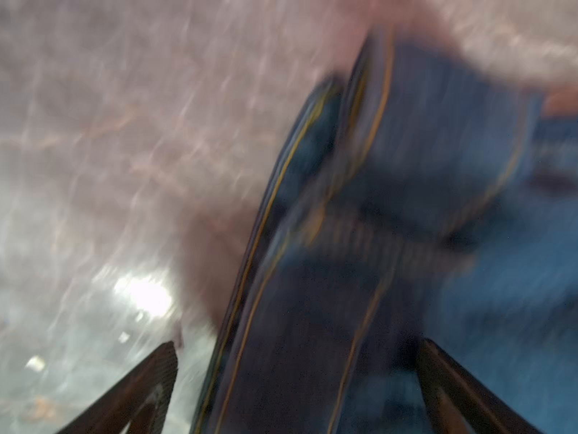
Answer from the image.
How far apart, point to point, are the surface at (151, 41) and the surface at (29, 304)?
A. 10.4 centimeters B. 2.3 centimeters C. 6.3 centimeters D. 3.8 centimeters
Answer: A
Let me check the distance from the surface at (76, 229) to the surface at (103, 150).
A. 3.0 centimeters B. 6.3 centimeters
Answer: A
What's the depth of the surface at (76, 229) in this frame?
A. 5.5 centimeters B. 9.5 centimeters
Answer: B
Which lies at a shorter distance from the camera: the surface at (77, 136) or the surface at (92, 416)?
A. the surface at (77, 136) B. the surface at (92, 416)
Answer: B
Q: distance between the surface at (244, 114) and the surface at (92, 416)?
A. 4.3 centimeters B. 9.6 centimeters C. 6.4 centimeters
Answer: B
